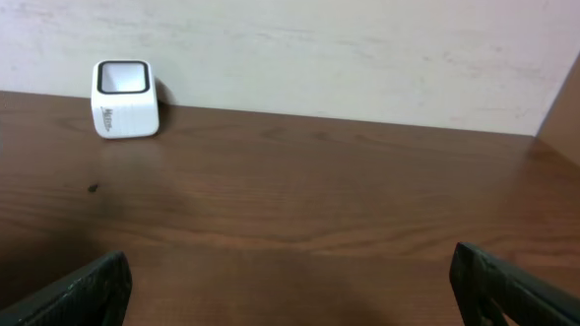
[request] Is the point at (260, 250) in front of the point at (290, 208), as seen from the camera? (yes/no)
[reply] yes
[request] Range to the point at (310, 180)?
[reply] 0.427 metres
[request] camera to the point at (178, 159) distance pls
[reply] 0.439 metres
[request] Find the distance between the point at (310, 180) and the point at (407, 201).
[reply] 0.126 metres
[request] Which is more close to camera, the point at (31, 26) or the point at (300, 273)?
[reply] the point at (300, 273)
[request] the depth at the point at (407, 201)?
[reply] 0.410 metres
